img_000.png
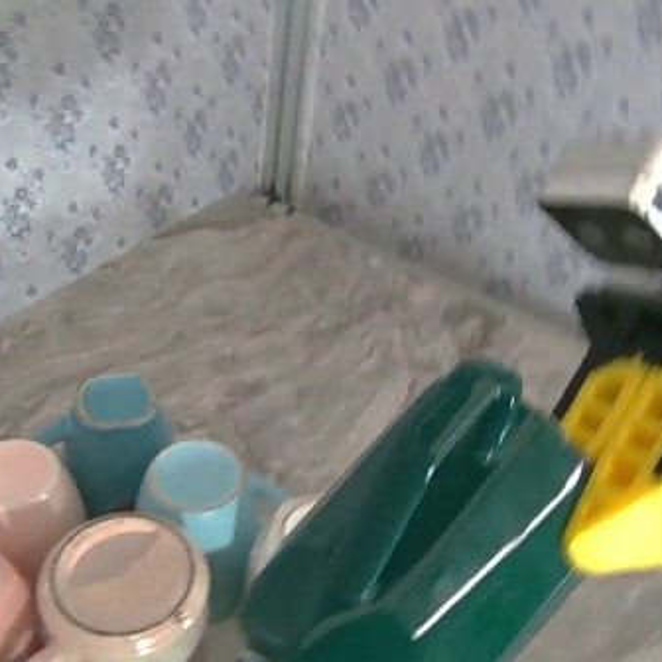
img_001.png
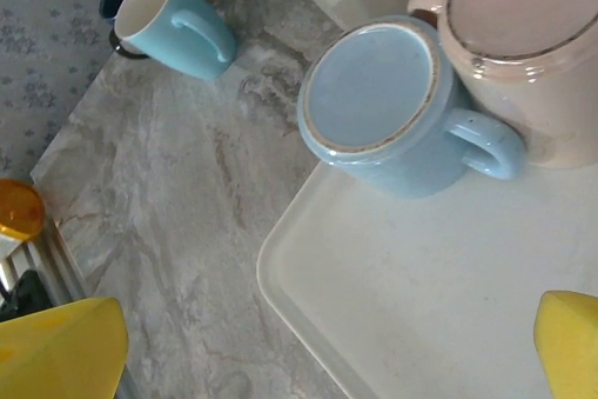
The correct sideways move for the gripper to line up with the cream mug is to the right.
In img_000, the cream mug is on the left.
